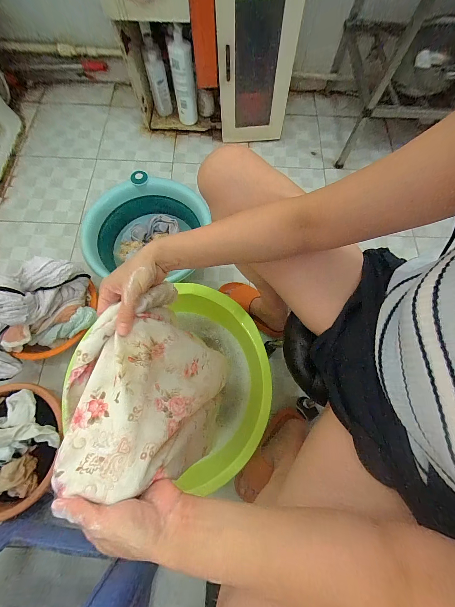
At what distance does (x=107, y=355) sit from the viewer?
1.014 ft

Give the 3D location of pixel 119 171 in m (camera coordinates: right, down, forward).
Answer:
(-0.403, -0.494, 0.892)

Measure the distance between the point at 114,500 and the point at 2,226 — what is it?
985mm

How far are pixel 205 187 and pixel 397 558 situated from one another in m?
0.483

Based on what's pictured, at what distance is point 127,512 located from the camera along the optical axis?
0.741 ft

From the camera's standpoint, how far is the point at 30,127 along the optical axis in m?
0.937

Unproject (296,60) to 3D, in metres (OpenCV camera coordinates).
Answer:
(0.270, -0.945, 0.926)

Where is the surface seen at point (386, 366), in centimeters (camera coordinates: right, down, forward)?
(19.4, 7.7, 29.1)

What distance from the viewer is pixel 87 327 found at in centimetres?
62.2

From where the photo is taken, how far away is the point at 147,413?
28.8 cm

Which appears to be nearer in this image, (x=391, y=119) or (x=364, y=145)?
(x=391, y=119)

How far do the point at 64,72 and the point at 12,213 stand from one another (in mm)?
635

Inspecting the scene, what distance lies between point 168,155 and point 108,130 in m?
0.278

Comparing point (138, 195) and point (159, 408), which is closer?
point (159, 408)

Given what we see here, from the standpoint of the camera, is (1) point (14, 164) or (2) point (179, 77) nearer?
(2) point (179, 77)

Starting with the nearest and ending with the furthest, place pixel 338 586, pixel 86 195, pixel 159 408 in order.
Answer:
pixel 338 586 < pixel 159 408 < pixel 86 195

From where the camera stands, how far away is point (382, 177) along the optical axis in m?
0.233

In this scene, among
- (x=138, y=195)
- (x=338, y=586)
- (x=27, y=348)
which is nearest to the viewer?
(x=338, y=586)

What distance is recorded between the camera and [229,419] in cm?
57.4

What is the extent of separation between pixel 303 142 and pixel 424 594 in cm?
119.7

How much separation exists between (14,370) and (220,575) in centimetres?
65.5

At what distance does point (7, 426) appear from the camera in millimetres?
517

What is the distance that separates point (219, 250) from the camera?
34.2 centimetres
